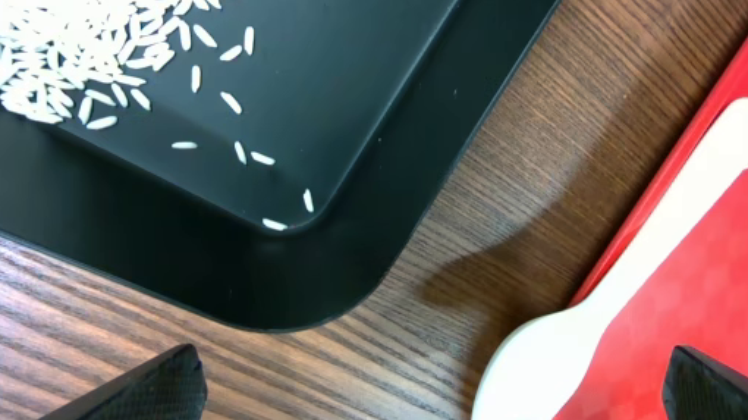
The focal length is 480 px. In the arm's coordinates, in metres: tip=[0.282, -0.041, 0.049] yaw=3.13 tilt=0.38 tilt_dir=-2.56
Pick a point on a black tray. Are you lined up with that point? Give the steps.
Black tray: at (96, 212)
Where the gripper would land: (374, 261)
Offset right in the picture ≈ -0.065 m
Offset up in the picture ≈ 0.028 m
Picture right, in the arm's axes = (cos(yaw), sin(yaw)) = (cos(3.13), sin(3.13)) = (-1.000, 0.012)
Picture up, in the arm's axes = (-sin(yaw), cos(yaw)) = (-0.012, -1.000)
Move = offset right * picture right + offset up * picture up = -0.065 * (-1.000, 0.012) + 0.028 * (-0.012, -1.000) = (0.065, -0.029) m
New position = tip + move = (0.282, -0.041) + (0.065, -0.029) = (0.347, -0.070) m
Length of the move = sqrt(0.065^2 + (-0.029)^2) = 0.071 m
Lined up (within 0.02 m)? 0.071 >= 0.02, so no
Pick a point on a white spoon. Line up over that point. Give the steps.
White spoon: at (540, 361)
Where the gripper would land: (374, 261)
Offset right in the picture ≈ 0.056 m
Offset up in the picture ≈ -0.041 m
Picture right, in the arm's axes = (cos(yaw), sin(yaw)) = (cos(3.13), sin(3.13)) = (-1.000, 0.012)
Picture up, in the arm's axes = (-sin(yaw), cos(yaw)) = (-0.012, -1.000)
Move = offset right * picture right + offset up * picture up = 0.056 * (-1.000, 0.012) + (-0.041) * (-0.012, -1.000) = (-0.056, 0.042) m
New position = tip + move = (0.282, -0.041) + (-0.056, 0.042) = (0.226, 0.001) m
Length of the move = sqrt((-0.056)^2 + 0.042^2) = 0.070 m
Lined up before moving (within 0.02 m)? 0.070 >= 0.02, so no
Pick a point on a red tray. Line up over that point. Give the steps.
Red tray: at (735, 297)
Where the gripper would land: (374, 261)
Offset right in the picture ≈ 0.159 m
Offset up in the picture ≈ -0.034 m
Picture right, in the arm's axes = (cos(yaw), sin(yaw)) = (cos(3.13), sin(3.13)) = (-1.000, 0.012)
Picture up, in the arm's axes = (-sin(yaw), cos(yaw)) = (-0.012, -1.000)
Move = offset right * picture right + offset up * picture up = 0.159 * (-1.000, 0.012) + (-0.034) * (-0.012, -1.000) = (-0.159, 0.036) m
New position = tip + move = (0.282, -0.041) + (-0.159, 0.036) = (0.123, -0.005) m
Length of the move = sqrt((-0.159)^2 + 0.036^2) = 0.163 m
Lined up before moving (within 0.02 m)? 0.163 >= 0.02, so no
